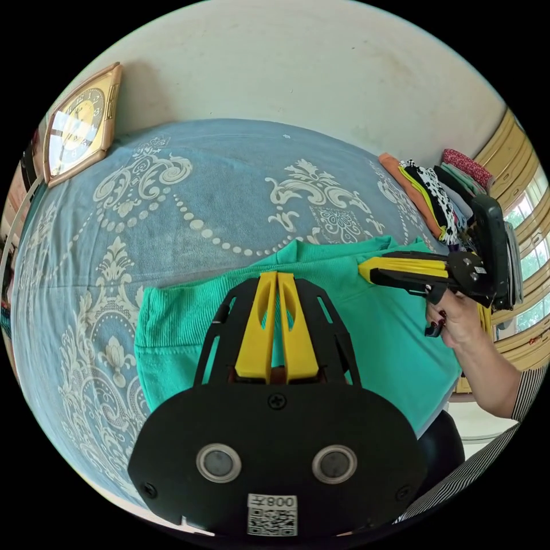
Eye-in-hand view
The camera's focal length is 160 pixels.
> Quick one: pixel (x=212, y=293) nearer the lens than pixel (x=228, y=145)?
Yes
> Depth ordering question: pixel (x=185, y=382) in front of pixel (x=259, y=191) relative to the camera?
Yes
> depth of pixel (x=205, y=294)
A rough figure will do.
~17cm
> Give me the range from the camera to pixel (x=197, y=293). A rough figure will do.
~17cm
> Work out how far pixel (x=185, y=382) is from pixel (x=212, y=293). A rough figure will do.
~10cm
